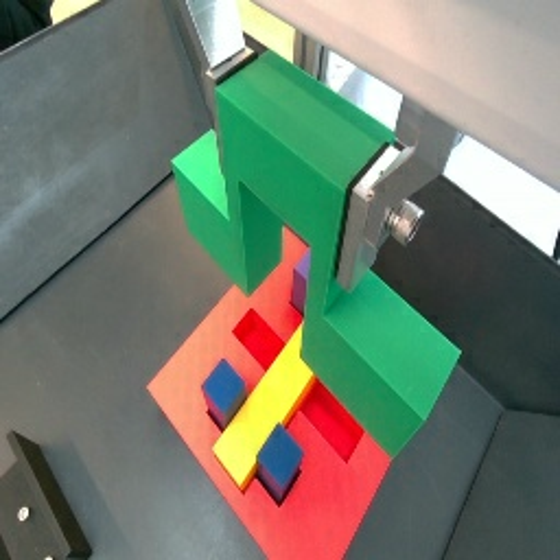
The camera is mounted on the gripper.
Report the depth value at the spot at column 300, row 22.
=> 0.086 m.
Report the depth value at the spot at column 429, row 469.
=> 0.394 m.
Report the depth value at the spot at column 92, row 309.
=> 0.468 m.
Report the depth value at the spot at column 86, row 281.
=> 0.486 m.
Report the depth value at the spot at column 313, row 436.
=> 0.354 m.
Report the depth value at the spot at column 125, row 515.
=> 0.368 m.
